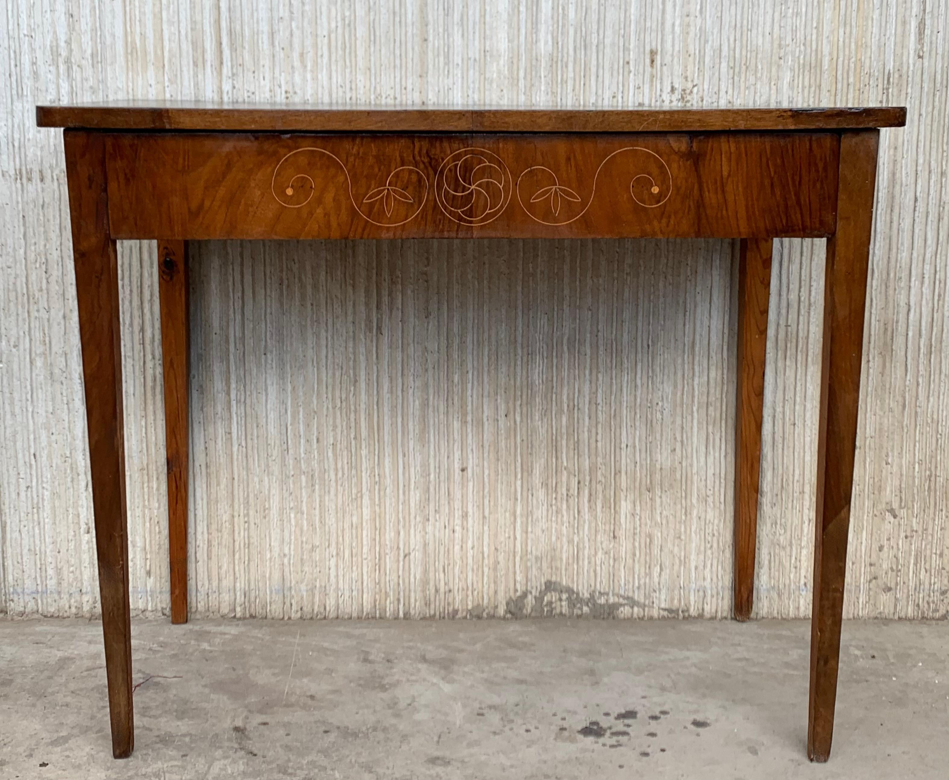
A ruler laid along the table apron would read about 0.84 m.
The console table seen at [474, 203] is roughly 0.92 m across.
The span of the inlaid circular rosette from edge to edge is 0.09 m.
